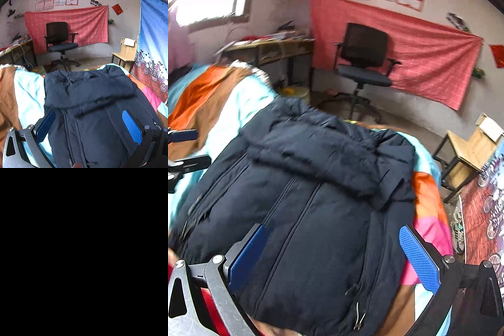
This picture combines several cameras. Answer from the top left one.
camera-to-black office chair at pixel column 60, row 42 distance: 142 cm.
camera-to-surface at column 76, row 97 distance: 27 cm.
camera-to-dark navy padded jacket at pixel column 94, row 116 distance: 24 cm.
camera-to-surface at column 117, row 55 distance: 119 cm.
